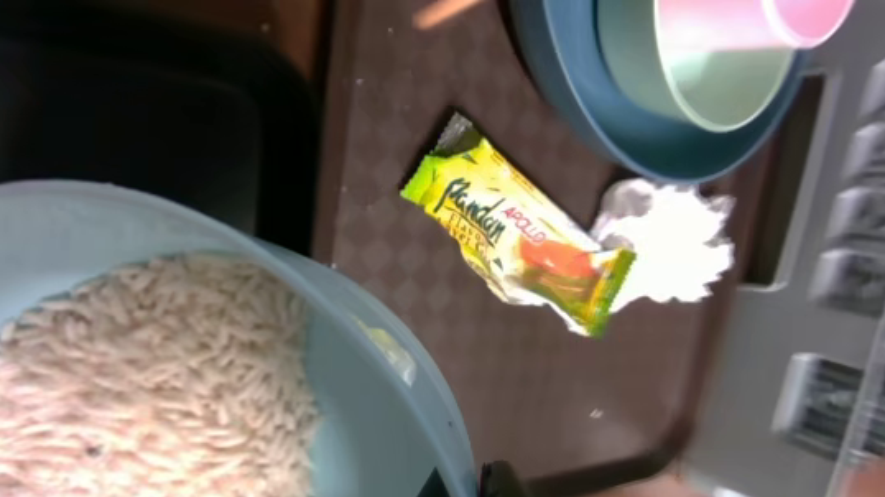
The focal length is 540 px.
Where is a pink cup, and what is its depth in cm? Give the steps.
Location: (703, 25)
Edge pixels: (658, 25), (839, 25)
Size in the image = 839 - 658 = 181 px
Actual size ≈ 7.4 cm
Depth = focal length × actual size / size in the image = 540 × 7.4 / 181 = 22.1 cm
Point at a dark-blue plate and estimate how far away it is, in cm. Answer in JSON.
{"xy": [663, 147], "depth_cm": 27.8}
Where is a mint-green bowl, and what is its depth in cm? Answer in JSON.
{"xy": [711, 89], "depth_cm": 29.3}
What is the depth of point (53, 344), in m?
0.114
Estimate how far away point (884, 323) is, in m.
0.321
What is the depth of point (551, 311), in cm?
30.0
